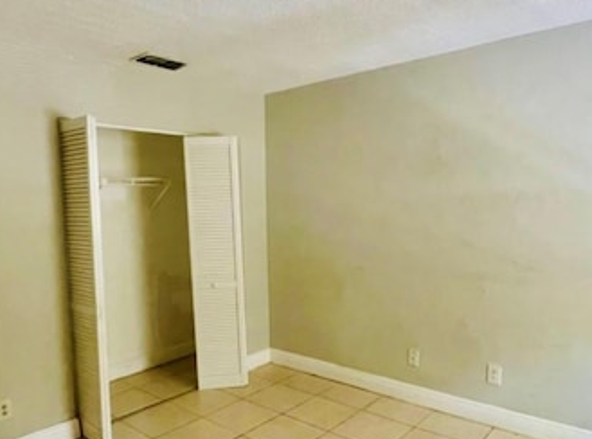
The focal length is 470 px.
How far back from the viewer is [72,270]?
9.55ft

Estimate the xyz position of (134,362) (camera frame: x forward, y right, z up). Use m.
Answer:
(4.03, -1.44, -1.28)

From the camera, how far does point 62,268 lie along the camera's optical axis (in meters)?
2.90

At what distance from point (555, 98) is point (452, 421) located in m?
2.11

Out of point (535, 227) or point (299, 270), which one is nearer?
point (535, 227)

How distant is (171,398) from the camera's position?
3514mm

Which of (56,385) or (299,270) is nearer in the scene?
(56,385)

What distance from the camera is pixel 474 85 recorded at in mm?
3104

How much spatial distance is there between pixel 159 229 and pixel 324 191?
5.10ft

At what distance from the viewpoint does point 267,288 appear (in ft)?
14.2

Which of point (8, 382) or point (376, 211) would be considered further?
point (376, 211)

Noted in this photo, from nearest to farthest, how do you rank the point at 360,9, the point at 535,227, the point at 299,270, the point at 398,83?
the point at 360,9 < the point at 535,227 < the point at 398,83 < the point at 299,270

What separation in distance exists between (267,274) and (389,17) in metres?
2.46

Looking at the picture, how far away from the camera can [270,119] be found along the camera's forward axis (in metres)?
4.23

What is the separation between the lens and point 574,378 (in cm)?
278

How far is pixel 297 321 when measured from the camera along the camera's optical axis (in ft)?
13.5

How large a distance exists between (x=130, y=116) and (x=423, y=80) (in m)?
2.02

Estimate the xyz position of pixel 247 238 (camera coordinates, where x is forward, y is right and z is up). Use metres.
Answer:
(4.14, -0.44, -0.18)

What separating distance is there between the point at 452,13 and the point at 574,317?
182 cm

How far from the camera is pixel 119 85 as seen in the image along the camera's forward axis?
10.6 ft

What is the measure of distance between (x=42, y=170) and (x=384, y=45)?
221 cm

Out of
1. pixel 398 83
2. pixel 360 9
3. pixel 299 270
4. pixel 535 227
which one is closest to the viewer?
pixel 360 9

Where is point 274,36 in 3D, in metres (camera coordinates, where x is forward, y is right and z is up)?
(2.78, -0.13, 1.02)
